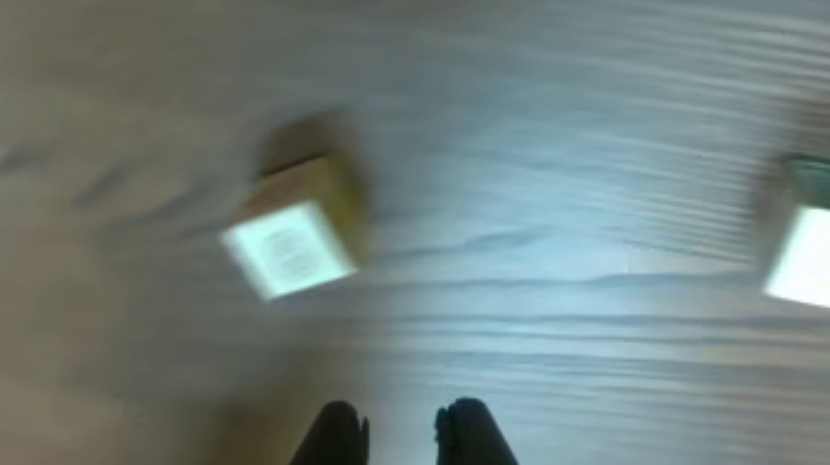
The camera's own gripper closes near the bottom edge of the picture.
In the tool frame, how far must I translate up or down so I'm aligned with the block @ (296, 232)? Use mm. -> The gripper should go 54 mm down.
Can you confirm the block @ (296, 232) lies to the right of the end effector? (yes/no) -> No
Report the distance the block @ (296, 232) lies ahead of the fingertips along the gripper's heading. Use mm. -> Close to 137 mm.
